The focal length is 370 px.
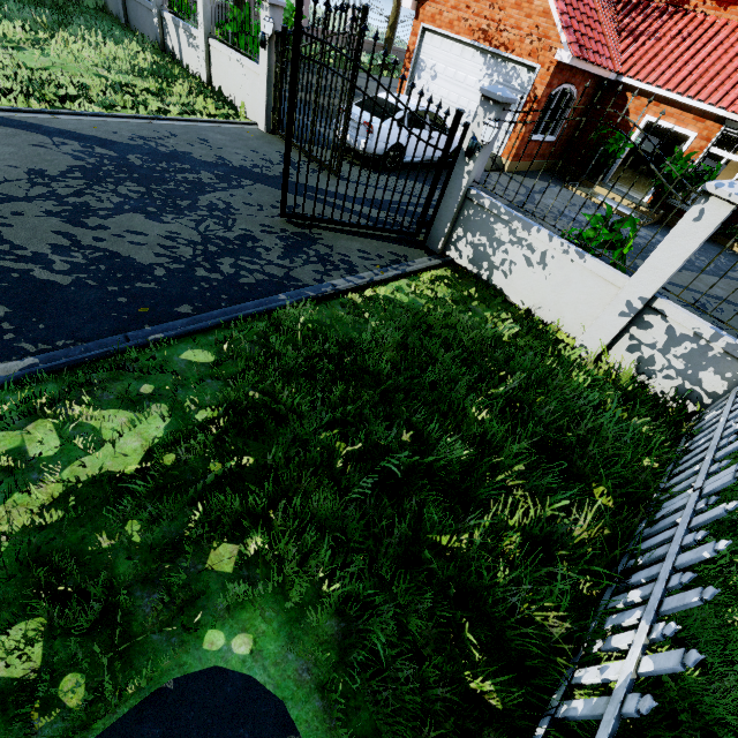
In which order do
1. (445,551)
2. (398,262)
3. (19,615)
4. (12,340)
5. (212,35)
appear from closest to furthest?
(19,615) → (445,551) → (12,340) → (398,262) → (212,35)

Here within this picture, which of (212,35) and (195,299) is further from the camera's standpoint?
(212,35)

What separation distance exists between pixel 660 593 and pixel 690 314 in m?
3.95

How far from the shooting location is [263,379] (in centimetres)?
381

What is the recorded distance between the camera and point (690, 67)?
468 inches

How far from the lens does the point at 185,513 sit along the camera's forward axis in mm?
2750

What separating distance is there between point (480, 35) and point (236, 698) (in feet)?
55.4

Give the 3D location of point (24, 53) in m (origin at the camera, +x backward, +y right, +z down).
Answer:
(-8.68, -8.10, -7.42)

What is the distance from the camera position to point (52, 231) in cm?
479

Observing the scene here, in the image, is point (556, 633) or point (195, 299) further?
point (195, 299)

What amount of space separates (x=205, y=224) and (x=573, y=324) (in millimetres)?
6032

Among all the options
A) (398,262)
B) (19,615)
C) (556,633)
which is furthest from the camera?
(398,262)

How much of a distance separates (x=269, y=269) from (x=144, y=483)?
11.5 feet

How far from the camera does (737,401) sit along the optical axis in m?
4.21

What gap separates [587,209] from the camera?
39.9 ft

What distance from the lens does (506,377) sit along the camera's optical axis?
492cm

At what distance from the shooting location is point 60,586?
2.34 metres

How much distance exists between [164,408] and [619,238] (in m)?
6.35

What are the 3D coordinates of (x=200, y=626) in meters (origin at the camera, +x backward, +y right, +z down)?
(-2.36, -1.08, 1.65)

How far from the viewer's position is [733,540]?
3395 mm

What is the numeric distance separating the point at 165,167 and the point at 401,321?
216 inches

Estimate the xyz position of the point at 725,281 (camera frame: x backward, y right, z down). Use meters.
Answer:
(-10.30, 9.96, -2.43)

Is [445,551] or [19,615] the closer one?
[19,615]
